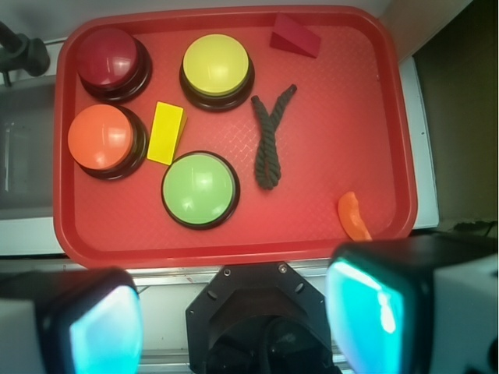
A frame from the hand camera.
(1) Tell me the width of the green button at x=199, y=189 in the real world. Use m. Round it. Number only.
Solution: 0.08
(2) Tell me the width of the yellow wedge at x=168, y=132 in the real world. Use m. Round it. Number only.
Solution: 0.03
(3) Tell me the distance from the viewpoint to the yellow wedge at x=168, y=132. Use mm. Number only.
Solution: 287
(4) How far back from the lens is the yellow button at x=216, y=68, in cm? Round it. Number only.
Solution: 27
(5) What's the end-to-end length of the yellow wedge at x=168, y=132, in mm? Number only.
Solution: 65
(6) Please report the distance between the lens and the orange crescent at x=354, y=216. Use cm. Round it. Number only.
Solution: 29
